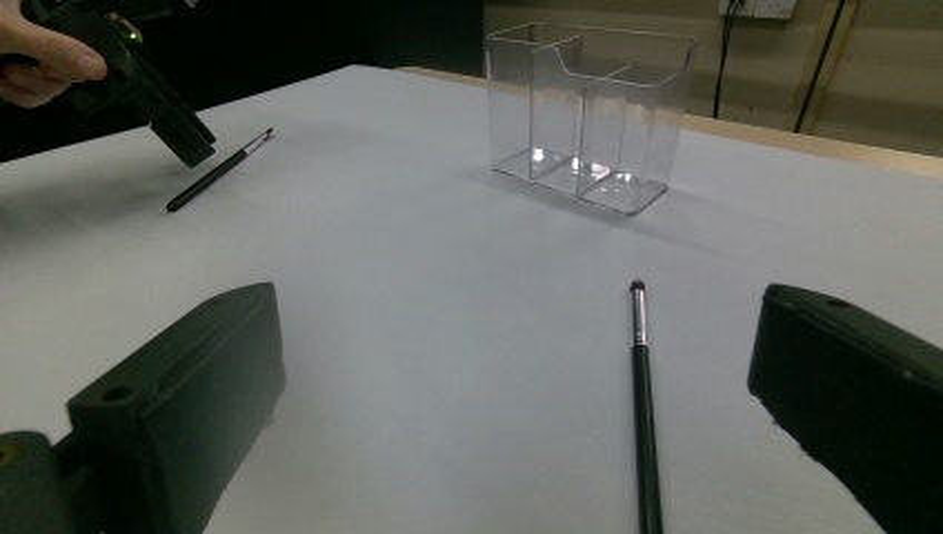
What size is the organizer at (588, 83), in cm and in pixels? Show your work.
Actual span ~ 13.1 cm
Edges: (489, 108), (680, 127)
Apparent span = sqrt((680 - 489)**2 + (127 - 108)**2) = 192 px
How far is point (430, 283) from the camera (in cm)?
27.4
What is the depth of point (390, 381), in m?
0.218
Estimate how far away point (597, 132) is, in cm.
30.4
